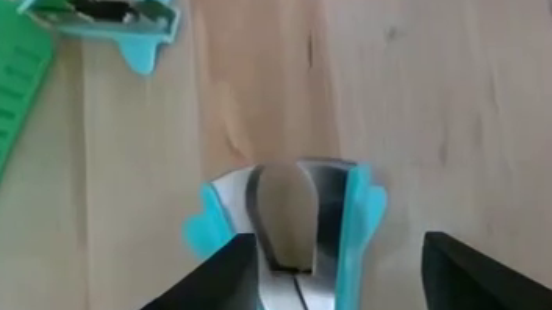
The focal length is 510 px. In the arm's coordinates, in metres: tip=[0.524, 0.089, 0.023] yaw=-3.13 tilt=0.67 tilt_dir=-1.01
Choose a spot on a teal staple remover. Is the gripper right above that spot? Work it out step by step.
Teal staple remover: pixel (299, 268)
Spot straight below the gripper: (382, 265)
Error right in the picture ≈ -0.018 m
Error up in the picture ≈ -0.001 m
Picture right, in the arm's axes = (cos(yaw), sin(yaw)) = (cos(-3.13), sin(-3.13)) = (-1.000, -0.012)
Picture up, in the arm's axes = (-sin(yaw), cos(yaw)) = (0.012, -1.000)
Move = error right * picture right + error up * picture up = -0.018 * (-1.000, -0.012) + (-0.001) * (0.012, -1.000) = (0.018, 0.001) m
Goal = tip + move = (0.524, 0.089) + (0.018, 0.001) = (0.542, 0.090) m
Length of the move = sqrt(0.018^2 + 0.001^2) = 0.018 m
Lined up (within 0.02 m)? 0.018 < 0.02, so yes
